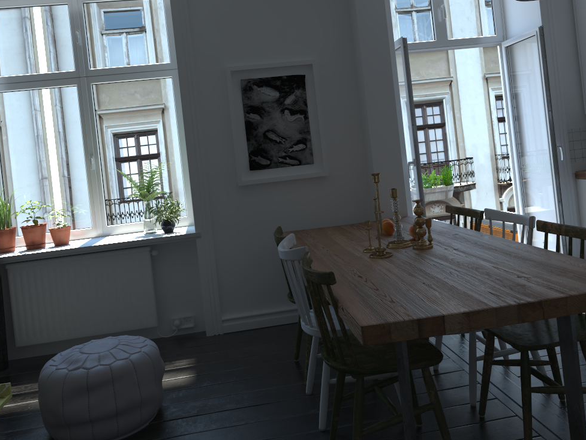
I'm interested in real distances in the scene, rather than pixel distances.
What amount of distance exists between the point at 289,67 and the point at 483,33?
75.4 ft

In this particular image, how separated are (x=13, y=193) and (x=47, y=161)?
36 cm

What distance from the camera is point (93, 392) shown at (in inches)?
101

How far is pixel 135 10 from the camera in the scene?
13.7 ft

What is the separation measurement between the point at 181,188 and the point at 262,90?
3.61 ft

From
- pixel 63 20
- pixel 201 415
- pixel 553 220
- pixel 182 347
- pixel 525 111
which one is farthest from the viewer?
pixel 525 111

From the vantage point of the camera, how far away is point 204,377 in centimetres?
327

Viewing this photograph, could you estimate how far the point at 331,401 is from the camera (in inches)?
110

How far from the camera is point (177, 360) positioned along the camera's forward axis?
360 centimetres

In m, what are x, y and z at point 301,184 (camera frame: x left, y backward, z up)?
(-0.06, -4.01, 0.27)

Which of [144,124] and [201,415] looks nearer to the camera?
[201,415]

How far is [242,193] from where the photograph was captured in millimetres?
3961

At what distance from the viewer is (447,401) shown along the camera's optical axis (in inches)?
105

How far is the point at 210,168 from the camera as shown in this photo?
3910 mm

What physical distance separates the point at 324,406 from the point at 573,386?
106 centimetres

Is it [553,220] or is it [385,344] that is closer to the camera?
[385,344]

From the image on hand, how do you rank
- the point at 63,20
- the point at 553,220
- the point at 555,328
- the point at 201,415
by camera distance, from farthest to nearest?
the point at 553,220 → the point at 63,20 → the point at 201,415 → the point at 555,328

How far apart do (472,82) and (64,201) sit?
429 inches

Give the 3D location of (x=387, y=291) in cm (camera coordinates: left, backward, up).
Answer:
(-35, -200, -26)

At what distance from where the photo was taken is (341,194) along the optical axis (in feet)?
13.3

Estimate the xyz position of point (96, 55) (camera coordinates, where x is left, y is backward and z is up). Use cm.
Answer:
(160, -417, 133)

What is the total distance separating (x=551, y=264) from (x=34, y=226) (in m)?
3.45

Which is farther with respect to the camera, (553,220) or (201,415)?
(553,220)
